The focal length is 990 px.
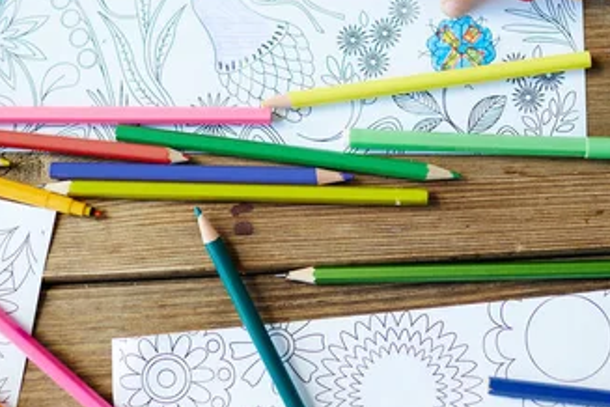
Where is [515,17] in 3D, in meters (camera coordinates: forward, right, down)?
(0.56, 0.12, -0.11)

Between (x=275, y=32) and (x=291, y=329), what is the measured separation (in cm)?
17

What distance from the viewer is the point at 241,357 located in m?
0.55

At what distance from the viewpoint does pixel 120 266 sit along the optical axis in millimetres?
557

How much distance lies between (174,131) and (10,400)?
17 centimetres

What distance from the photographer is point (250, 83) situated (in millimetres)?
562

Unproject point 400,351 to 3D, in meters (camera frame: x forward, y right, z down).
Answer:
(0.54, 0.05, 0.08)

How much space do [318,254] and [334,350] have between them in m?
0.05

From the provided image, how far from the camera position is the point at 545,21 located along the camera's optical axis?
1.82 ft

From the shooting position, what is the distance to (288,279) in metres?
0.55

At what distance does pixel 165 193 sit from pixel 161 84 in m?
0.06

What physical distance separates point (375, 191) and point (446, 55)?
88mm

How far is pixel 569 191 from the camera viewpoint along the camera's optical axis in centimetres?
54

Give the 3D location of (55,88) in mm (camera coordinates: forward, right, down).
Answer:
(571, -144, -66)

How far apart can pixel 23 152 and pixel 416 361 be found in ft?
0.82

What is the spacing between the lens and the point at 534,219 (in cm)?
54

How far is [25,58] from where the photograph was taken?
0.57 m

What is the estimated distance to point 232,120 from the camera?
0.55 m
